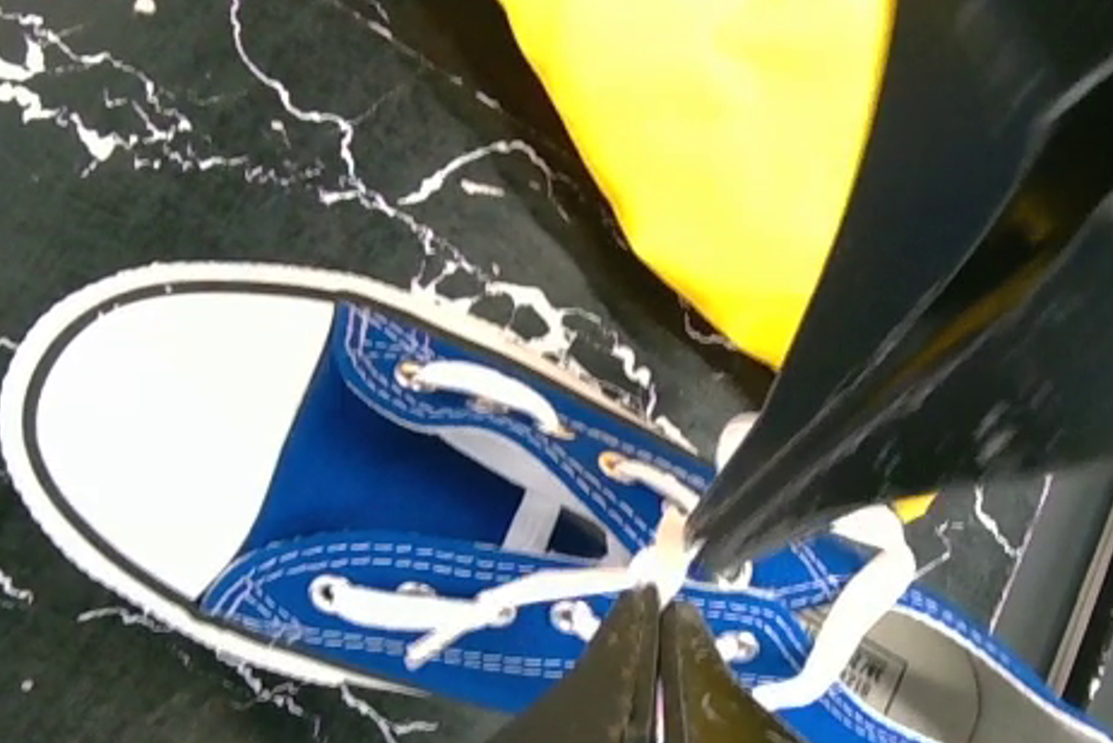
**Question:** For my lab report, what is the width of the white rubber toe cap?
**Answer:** roughly 46 millimetres

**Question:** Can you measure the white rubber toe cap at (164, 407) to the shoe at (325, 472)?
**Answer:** roughly 33 millimetres

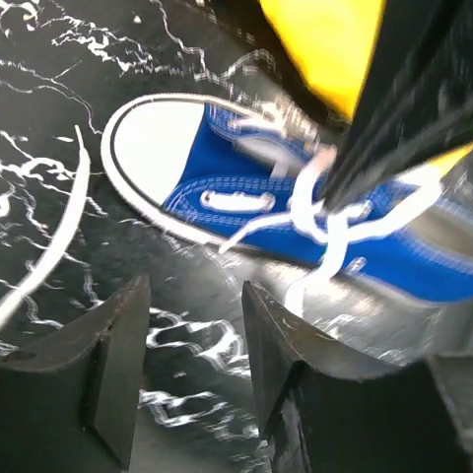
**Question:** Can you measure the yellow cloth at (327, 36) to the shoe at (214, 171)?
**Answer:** roughly 132 millimetres

